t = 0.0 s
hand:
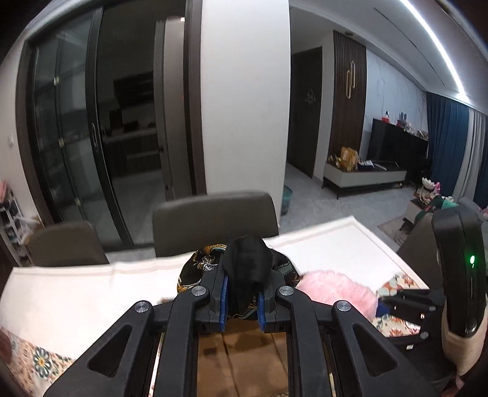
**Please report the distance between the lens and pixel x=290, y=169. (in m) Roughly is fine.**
3.2 metres or so.

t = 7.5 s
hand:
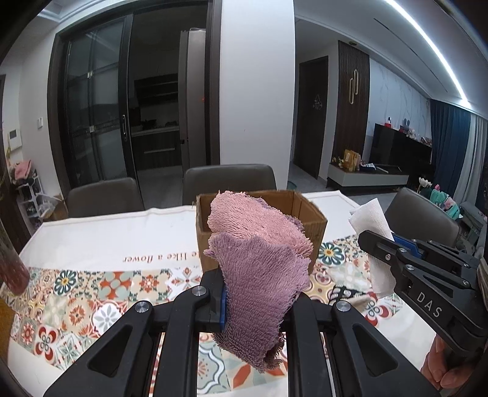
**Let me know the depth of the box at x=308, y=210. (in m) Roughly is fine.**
Estimated at 0.4 metres.

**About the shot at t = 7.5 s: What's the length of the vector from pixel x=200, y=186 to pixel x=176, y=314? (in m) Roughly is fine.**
Straight line: 0.7 metres.

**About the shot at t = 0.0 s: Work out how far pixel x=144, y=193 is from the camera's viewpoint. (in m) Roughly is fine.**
Looks like 2.4 metres.

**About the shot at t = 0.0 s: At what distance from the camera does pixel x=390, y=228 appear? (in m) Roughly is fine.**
About 1.7 metres from the camera.

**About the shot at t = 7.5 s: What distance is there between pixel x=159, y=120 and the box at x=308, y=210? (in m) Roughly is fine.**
Around 3.6 metres, point to point.

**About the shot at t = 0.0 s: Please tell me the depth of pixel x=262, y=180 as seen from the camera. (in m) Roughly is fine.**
The depth is 1.4 metres.

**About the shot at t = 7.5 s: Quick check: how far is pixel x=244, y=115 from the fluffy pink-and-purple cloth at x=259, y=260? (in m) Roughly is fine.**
Straight line: 1.4 metres.

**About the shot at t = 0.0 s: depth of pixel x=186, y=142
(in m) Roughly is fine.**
1.2 metres or so.

